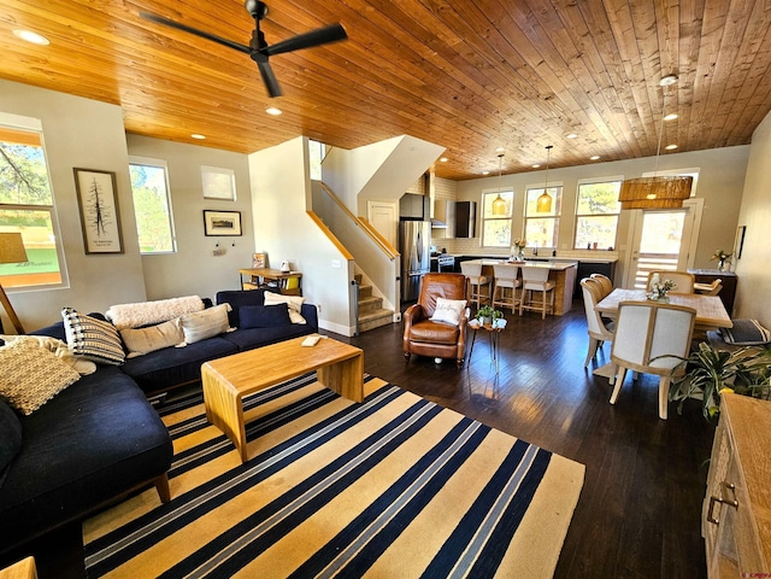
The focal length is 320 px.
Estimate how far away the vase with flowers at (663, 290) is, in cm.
324.6
